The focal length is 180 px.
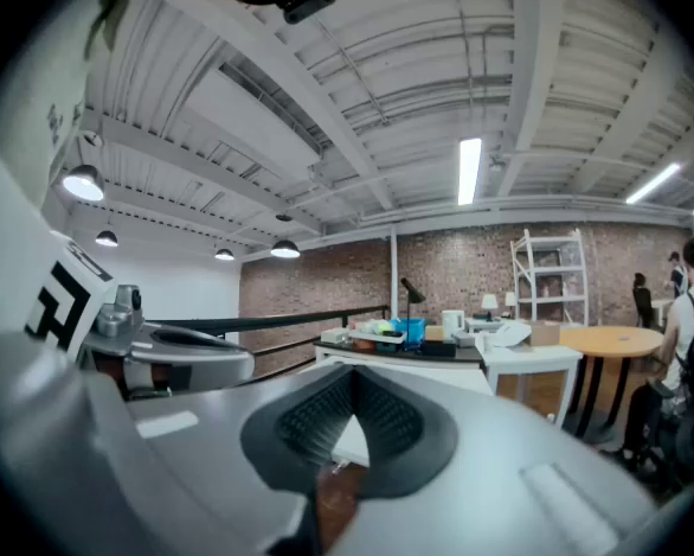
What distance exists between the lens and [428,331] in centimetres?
102.5

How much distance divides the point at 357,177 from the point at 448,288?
2.352 meters

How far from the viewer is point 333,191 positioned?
7.587ft

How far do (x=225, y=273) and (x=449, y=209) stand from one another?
6711 mm

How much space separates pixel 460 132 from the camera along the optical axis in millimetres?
1477

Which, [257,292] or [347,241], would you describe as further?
[257,292]

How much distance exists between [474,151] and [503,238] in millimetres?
1990

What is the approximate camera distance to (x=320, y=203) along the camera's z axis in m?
3.361

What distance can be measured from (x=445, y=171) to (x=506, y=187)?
2.990 ft

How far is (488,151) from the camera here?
1616 mm

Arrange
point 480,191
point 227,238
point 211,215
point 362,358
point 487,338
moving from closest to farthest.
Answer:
1. point 487,338
2. point 362,358
3. point 480,191
4. point 211,215
5. point 227,238

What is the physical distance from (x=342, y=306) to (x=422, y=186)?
2.778 meters

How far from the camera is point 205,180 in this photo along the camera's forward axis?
1.943 metres

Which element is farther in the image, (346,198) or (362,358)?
(346,198)

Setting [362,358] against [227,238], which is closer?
[362,358]

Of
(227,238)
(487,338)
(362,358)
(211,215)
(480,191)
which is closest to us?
(487,338)

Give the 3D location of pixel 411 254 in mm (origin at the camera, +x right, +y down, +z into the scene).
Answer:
(1198, -444, 3179)

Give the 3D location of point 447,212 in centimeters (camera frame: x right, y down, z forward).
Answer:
(166.0, -109.4, 263.3)

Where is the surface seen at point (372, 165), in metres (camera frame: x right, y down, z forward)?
(0.328, -1.497, 2.129)

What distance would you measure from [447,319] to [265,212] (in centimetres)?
387.5

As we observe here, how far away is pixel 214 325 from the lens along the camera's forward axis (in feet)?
2.625

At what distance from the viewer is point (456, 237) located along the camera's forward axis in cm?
278.6

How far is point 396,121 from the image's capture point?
1.511 m
